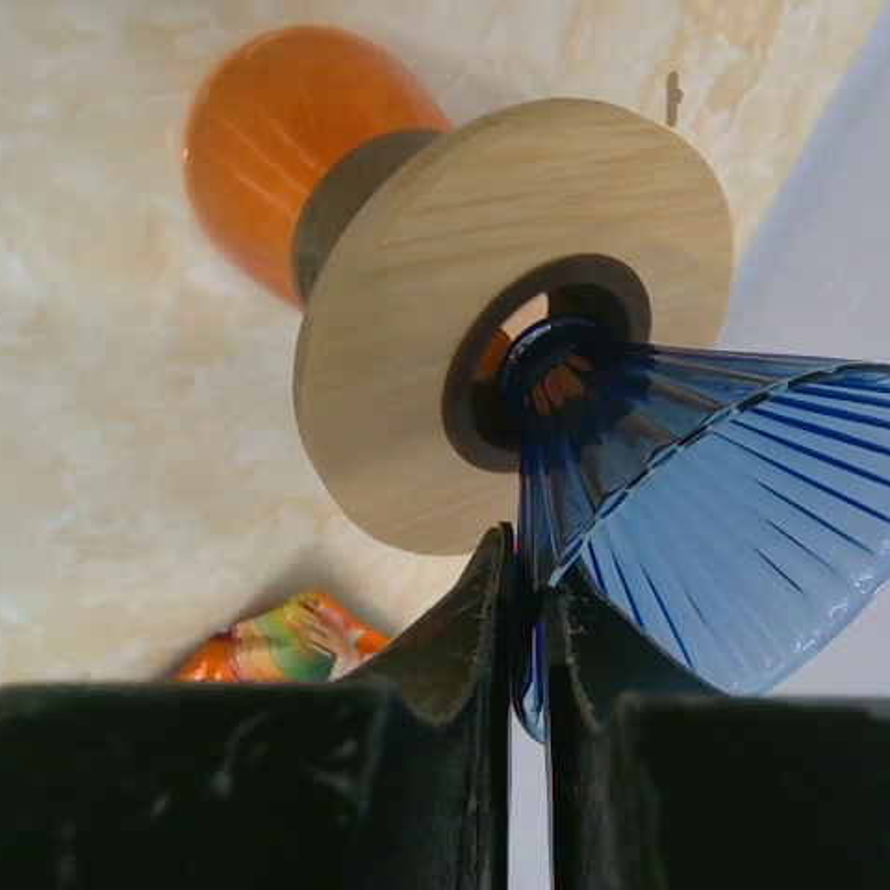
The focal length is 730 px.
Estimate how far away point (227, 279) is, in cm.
26.4
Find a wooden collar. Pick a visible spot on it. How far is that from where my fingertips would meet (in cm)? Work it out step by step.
Where the fingertips would meet: pixel (532, 549), depth ≈ 14.9 cm
Wooden collar: pixel (421, 316), depth ≈ 14.6 cm
Ahead = object depth − fingertip depth = 14.6 − 14.9 = -0.3 cm
Right of the fingertips ≈ -2.2 cm
Down from the fingertips ≈ -4.7 cm
Distance = √(ahead² + right² + down²) = √((-0.3)² + (-2.2)² + (-4.7)²) = 5.2 cm
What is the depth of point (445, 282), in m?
0.144
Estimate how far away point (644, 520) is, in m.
0.170
